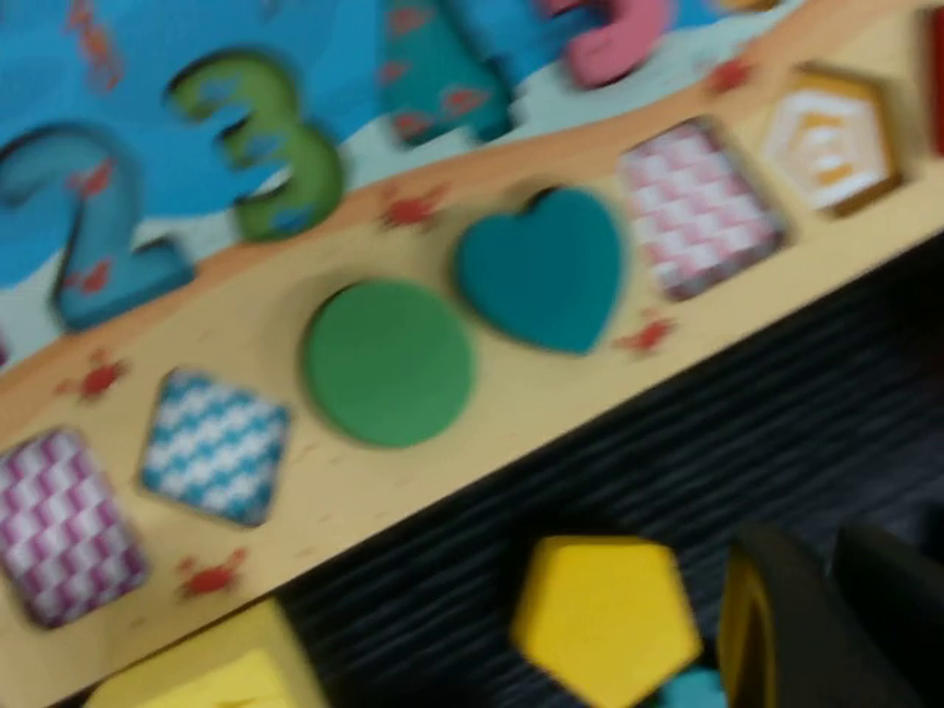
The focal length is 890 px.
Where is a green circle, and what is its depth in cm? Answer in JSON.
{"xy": [387, 362], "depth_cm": 17.2}
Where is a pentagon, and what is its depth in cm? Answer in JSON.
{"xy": [606, 621], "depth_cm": 17.6}
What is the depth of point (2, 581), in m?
0.16
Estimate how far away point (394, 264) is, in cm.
18.0
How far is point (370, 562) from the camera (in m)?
0.18
